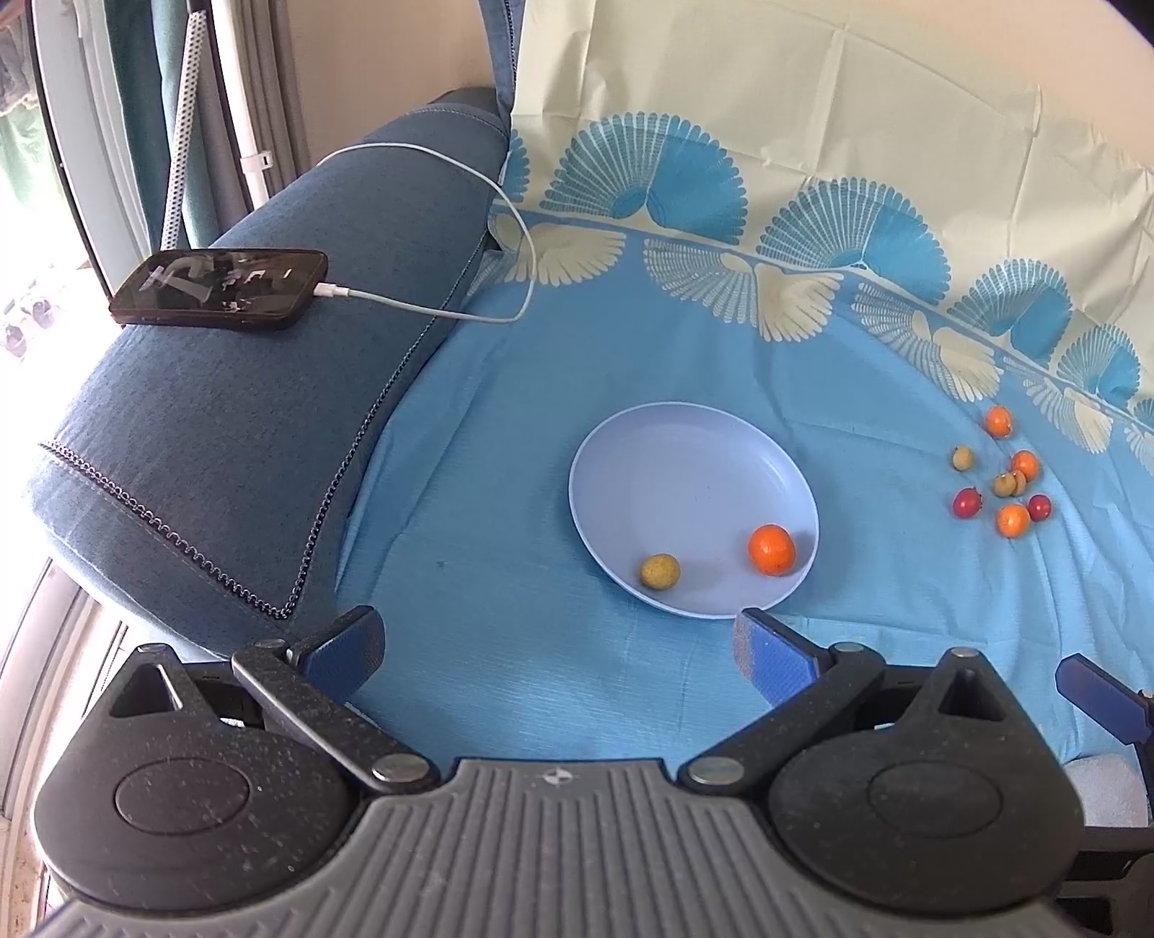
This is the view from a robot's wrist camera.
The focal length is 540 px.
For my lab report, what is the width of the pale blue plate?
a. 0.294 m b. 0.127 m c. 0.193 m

c

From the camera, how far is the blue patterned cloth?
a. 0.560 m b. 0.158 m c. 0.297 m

a

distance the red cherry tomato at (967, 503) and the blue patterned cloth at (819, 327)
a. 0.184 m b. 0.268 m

b

